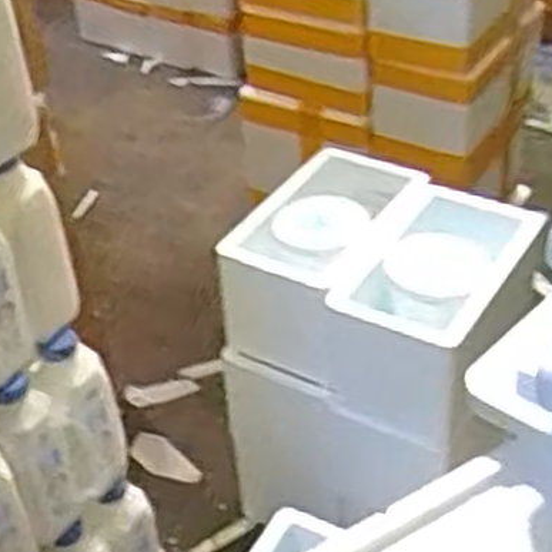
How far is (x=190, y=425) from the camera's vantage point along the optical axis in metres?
1.809

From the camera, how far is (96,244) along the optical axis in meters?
2.079

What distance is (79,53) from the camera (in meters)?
2.776

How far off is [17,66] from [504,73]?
0.977 m

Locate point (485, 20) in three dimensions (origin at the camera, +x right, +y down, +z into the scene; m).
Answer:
(0.289, -0.354, 1.547)

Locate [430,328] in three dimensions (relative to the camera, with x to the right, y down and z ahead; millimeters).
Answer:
(165, 57, 1194)

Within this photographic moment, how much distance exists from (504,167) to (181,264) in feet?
2.067

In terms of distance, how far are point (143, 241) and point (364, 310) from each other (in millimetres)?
994

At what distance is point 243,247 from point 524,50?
0.695 meters

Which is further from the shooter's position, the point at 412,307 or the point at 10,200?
the point at 412,307

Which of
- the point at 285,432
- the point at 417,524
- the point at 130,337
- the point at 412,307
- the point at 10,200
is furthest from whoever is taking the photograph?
the point at 130,337

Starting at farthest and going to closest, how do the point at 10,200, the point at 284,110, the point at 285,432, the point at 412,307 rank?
the point at 284,110, the point at 285,432, the point at 412,307, the point at 10,200

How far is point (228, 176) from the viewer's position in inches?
83.80

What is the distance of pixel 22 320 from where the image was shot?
1.021m

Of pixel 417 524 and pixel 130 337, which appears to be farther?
pixel 130 337

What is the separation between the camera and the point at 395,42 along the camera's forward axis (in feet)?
4.970

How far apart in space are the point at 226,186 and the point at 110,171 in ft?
1.159

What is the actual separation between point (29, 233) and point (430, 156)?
78.8cm

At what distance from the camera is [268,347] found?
1393mm

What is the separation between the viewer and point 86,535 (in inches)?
45.42

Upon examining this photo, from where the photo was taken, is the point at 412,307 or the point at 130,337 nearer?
the point at 412,307

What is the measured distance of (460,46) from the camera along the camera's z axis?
1.498m

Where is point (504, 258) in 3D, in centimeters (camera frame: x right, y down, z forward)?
(27.1, -2.0, 132.9)
